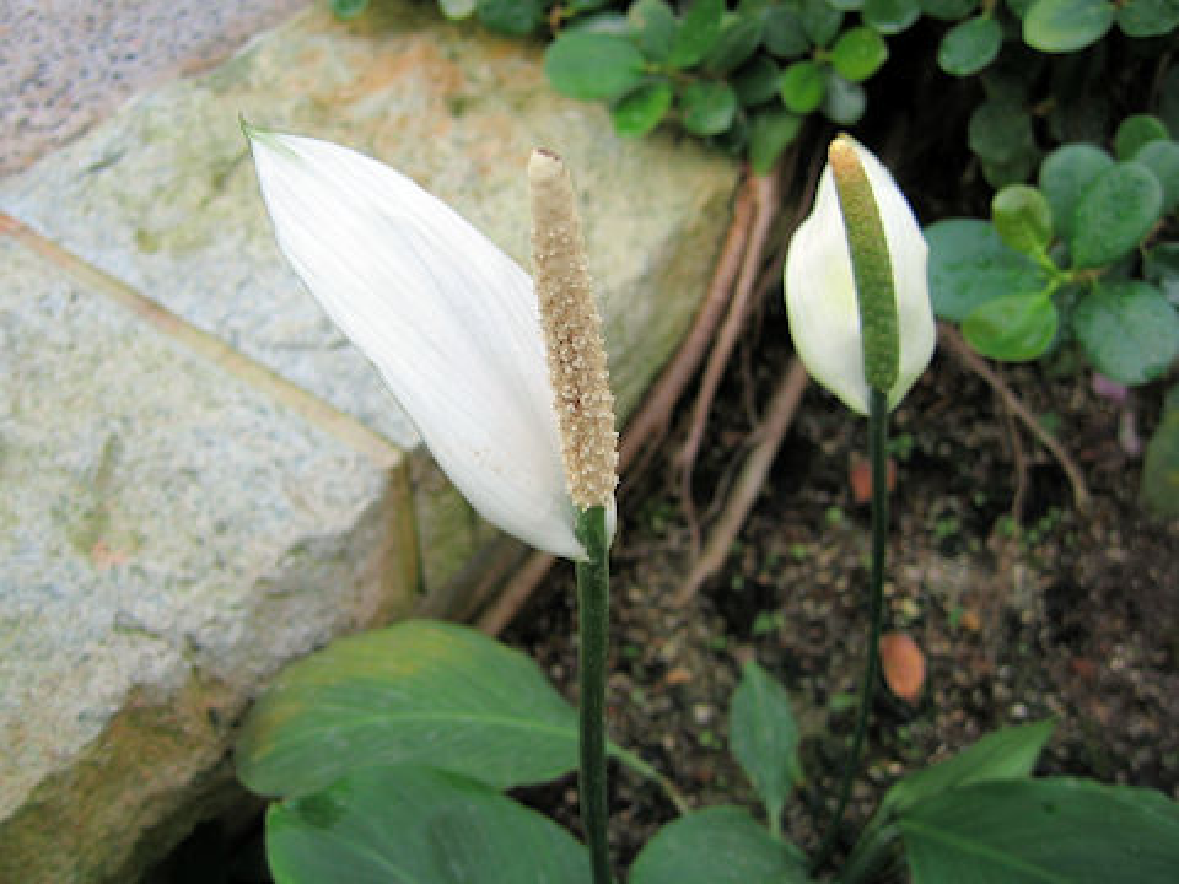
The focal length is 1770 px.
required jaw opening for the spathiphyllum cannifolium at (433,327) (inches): 1.6
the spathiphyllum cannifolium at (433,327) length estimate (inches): 5.2
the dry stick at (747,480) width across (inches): 0.4
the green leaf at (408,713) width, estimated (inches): 1.9
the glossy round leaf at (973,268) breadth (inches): 1.7
